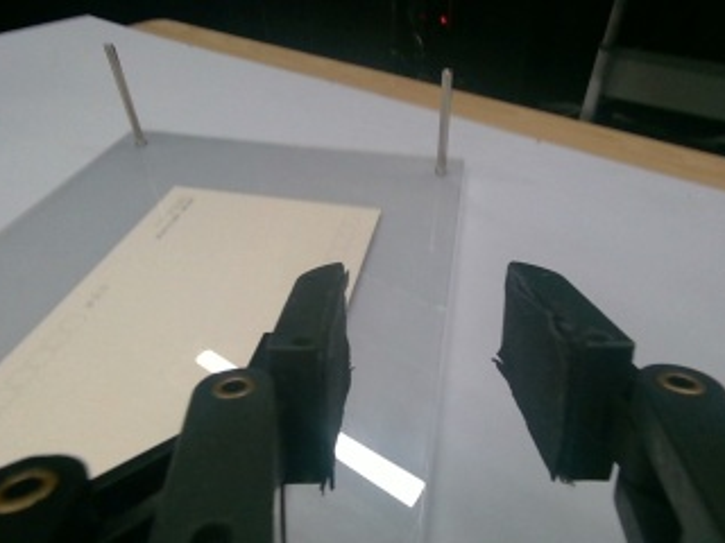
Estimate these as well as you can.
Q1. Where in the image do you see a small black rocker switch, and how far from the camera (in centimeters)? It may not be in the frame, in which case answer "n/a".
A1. n/a

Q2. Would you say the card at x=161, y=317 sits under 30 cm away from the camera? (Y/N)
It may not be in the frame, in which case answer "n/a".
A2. Y.

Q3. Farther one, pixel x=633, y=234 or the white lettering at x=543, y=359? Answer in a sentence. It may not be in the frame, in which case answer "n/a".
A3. n/a

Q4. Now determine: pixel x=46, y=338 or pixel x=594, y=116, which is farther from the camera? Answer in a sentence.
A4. Between pixel x=46, y=338 and pixel x=594, y=116, the object deeper in the scene is pixel x=594, y=116.

